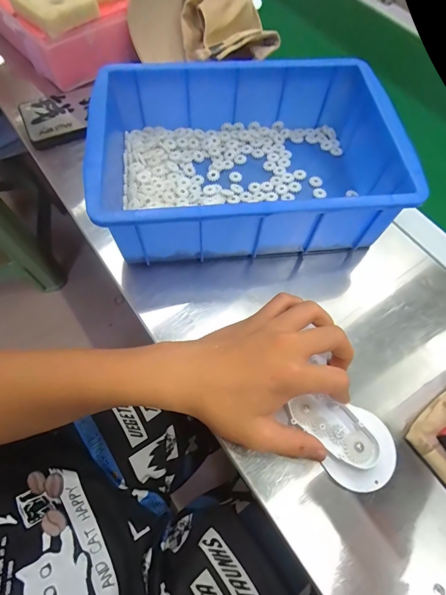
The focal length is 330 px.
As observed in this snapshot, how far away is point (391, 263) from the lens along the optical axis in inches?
17.51

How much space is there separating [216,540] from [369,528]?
0.595 ft

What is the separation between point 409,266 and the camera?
437mm

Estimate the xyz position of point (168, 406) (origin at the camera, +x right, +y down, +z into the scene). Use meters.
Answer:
(-0.041, 0.083, 0.252)

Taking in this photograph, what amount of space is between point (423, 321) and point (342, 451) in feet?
0.888

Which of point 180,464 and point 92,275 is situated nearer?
point 180,464

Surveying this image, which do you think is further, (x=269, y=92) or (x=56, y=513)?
(x=269, y=92)

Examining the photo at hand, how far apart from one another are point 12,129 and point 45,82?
352 millimetres

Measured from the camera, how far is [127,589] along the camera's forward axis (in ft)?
0.993

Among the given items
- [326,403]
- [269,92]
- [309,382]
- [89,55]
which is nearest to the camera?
[309,382]

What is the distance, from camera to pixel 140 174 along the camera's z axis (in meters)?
0.370

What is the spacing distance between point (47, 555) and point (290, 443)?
24.7 cm

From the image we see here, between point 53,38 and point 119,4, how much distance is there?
0.341 feet

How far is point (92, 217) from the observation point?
262mm

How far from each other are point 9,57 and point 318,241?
2.096 ft

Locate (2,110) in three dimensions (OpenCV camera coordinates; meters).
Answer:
(-0.451, -0.382, 0.677)

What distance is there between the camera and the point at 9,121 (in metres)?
0.706

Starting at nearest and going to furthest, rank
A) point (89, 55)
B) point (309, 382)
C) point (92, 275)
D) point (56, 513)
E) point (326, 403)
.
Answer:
point (309, 382), point (326, 403), point (56, 513), point (89, 55), point (92, 275)

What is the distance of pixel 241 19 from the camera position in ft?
1.582

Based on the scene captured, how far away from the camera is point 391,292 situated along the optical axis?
460mm

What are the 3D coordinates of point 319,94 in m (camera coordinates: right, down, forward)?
(0.115, -0.242, 0.395)

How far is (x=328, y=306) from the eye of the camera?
1.623 feet

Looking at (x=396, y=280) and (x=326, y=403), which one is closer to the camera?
(x=326, y=403)
